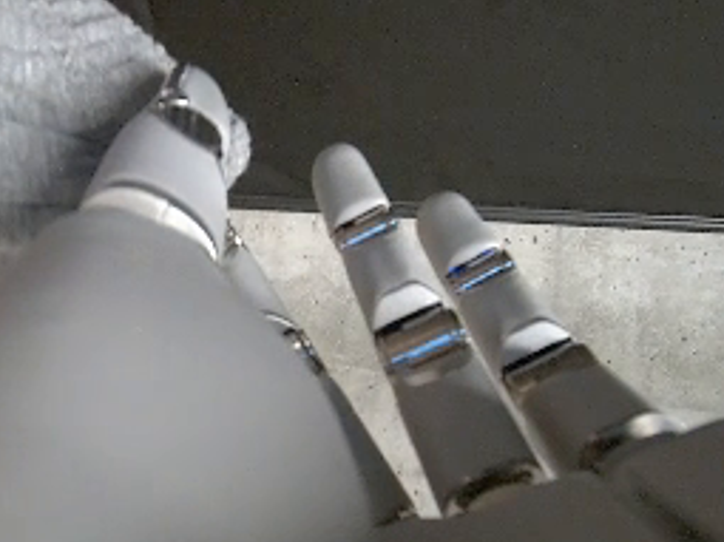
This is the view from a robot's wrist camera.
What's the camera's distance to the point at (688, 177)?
Approximately 71.6 cm.

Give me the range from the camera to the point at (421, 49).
I'd estimate 57.4 cm.

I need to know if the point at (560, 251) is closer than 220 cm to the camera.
yes

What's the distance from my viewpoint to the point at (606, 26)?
Its depth is about 55.5 cm.

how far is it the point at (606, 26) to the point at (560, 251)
It's about 39.1 cm.

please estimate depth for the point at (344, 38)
Somewhere near 56.7 cm.

